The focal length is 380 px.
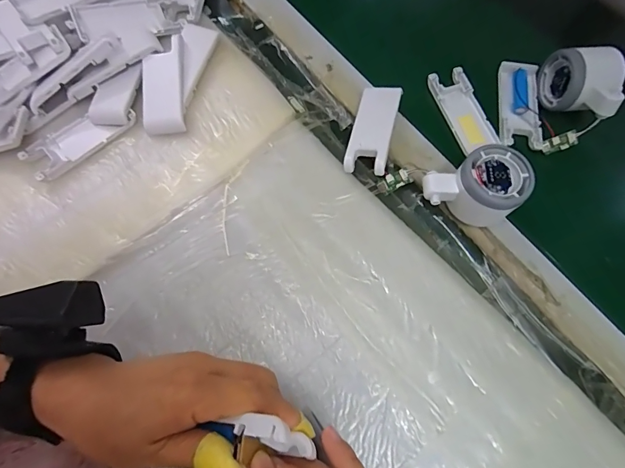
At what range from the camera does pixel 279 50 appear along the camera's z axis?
0.43m

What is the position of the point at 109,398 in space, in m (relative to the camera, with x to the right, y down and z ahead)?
(-0.113, 0.092, 0.214)

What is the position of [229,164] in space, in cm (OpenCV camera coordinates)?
(-8.0, -6.7, 36.8)

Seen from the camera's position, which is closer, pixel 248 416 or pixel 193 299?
pixel 248 416

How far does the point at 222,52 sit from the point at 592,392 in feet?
1.52

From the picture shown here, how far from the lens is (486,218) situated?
1.169 ft

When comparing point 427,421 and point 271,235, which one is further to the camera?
point 271,235

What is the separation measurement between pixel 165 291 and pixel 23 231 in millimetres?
143

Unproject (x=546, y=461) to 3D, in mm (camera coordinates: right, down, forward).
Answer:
(176, 171, 289)

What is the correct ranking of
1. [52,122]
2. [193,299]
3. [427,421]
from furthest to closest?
[52,122], [193,299], [427,421]

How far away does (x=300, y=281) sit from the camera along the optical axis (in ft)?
1.11

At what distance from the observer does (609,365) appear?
0.32 m

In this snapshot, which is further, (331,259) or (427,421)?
(331,259)

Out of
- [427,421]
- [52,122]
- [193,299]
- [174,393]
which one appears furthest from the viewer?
[52,122]

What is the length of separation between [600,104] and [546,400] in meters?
0.27

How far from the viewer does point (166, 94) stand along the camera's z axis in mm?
374

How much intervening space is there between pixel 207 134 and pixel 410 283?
23.8cm

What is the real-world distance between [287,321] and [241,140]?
179mm

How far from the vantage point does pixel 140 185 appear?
360 millimetres

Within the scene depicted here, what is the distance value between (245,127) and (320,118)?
78mm

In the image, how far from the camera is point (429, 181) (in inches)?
13.19

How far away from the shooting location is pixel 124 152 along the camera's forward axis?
370 mm

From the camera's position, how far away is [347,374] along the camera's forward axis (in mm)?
315
